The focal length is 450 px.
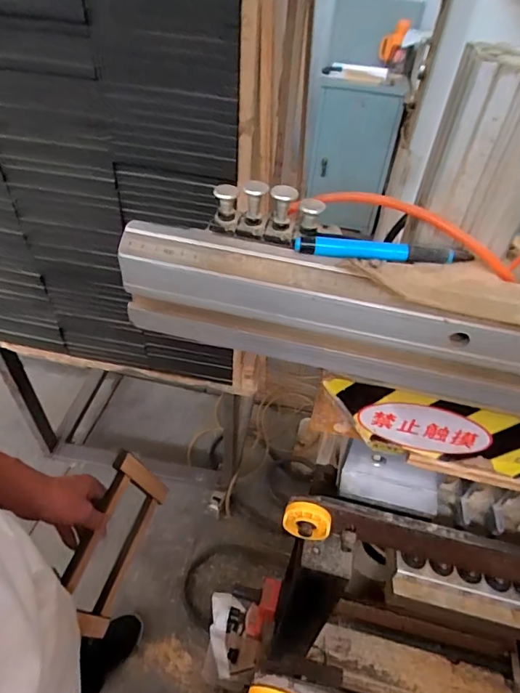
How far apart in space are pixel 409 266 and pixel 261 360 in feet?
2.202

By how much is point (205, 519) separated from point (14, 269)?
1.031m

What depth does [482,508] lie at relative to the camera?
1.564 ft

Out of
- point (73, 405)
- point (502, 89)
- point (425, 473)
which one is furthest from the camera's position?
point (73, 405)

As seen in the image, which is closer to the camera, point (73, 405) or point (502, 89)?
point (502, 89)

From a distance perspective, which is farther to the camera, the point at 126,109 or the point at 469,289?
the point at 126,109

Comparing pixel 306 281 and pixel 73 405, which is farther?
pixel 73 405

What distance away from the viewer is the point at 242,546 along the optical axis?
143.5cm

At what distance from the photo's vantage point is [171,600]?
1305 mm

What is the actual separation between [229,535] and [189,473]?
24.5cm

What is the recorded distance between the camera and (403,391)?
1.142 ft

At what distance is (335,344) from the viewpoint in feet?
1.091

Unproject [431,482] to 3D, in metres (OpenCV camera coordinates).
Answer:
(0.179, 0.143, 0.467)

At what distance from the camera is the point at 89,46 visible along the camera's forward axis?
564 mm

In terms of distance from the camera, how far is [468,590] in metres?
0.528

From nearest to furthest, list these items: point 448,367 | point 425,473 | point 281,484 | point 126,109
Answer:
1. point 448,367
2. point 425,473
3. point 126,109
4. point 281,484

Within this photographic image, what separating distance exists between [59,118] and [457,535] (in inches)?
28.71

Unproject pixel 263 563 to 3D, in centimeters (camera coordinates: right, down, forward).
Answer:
(1.0, 67.1, 137.8)

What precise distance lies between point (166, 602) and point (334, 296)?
130.8cm

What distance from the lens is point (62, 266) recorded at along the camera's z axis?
834mm

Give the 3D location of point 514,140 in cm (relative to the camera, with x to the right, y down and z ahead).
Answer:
(15.2, -12.3, 26.6)

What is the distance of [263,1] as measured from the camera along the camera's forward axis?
56.3cm

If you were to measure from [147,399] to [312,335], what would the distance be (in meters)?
1.666
